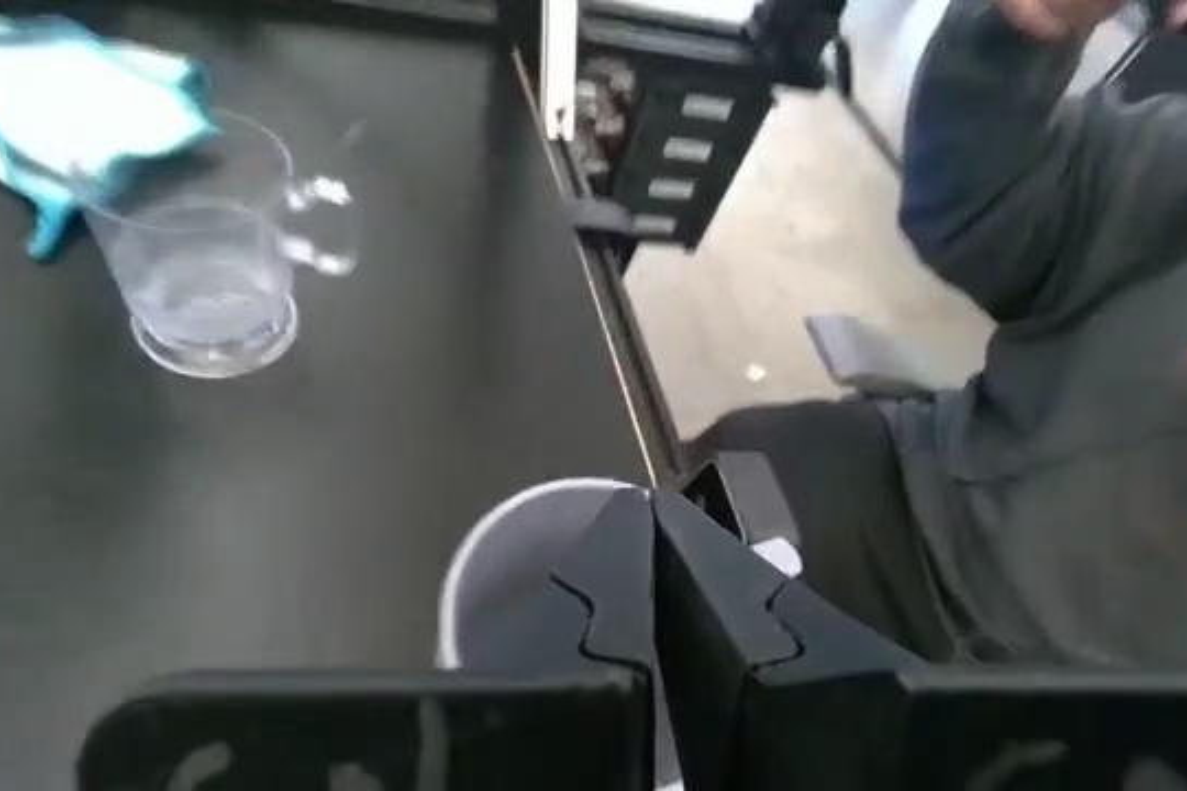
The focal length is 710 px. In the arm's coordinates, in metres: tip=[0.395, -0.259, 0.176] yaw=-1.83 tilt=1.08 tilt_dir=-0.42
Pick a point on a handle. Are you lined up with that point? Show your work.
Handle: at (322, 190)
Where the gripper would land if lowered straight down: (461, 786)
Offset right in the picture: about -0.112 m
Offset up in the picture: about 0.284 m
Picture right, in the arm's axes = (cos(yaw), sin(yaw)) = (cos(-1.83), sin(-1.83)) = (-0.256, -0.967)
Picture up, in the arm's axes = (-sin(yaw), cos(yaw)) = (0.967, -0.256)
Move = offset right * picture right + offset up * picture up = -0.112 * (-0.256, -0.967) + 0.284 * (0.967, -0.256) = (0.303, 0.036) m
Goal = tip + move = (0.395, -0.259) + (0.303, 0.036) = (0.698, -0.223) m
Distance to move = sqrt(0.303^2 + 0.036^2) = 0.305 m
Lined up (within 0.02 m)? 0.305 >= 0.02, so no
